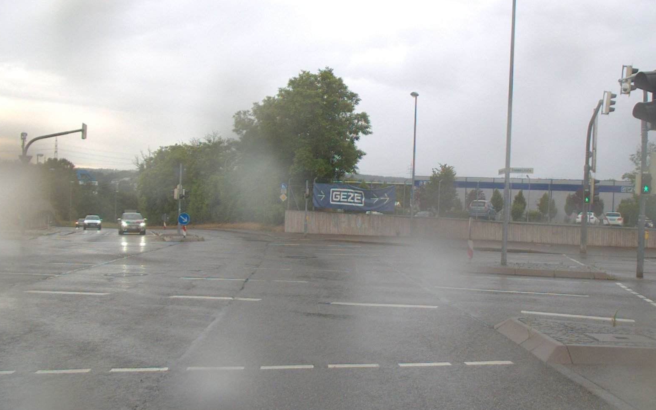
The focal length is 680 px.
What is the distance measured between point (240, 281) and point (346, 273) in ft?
10.9

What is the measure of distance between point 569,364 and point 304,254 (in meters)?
18.2

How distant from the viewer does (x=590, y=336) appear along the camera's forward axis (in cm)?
776

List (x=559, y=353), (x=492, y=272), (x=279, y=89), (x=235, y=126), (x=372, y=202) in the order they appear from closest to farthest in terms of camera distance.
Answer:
(x=559, y=353) → (x=492, y=272) → (x=372, y=202) → (x=279, y=89) → (x=235, y=126)

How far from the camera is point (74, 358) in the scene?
23.6 ft

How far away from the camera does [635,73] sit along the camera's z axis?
622 cm

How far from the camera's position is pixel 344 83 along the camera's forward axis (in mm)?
49184

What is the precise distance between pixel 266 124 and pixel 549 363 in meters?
45.0

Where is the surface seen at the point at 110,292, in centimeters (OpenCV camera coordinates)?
(-420, 161, 1338)

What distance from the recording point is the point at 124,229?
47724 mm

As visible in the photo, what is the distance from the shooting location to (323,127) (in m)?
47.4

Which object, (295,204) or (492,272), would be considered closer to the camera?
(492,272)

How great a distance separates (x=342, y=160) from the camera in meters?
49.1

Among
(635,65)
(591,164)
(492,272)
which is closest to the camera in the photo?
(635,65)

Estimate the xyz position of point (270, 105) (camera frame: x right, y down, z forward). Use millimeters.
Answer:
(-4849, -8043, 57913)

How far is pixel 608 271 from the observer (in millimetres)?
18097

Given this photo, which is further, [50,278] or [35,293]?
[50,278]

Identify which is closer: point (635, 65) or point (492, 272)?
point (635, 65)

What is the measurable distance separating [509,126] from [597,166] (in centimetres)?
1439

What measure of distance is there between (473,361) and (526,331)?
1.44 meters

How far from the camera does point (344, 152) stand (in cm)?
4986

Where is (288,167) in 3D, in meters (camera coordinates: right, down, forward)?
(-2.98, -2.69, 51.63)

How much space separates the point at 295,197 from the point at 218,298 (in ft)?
124
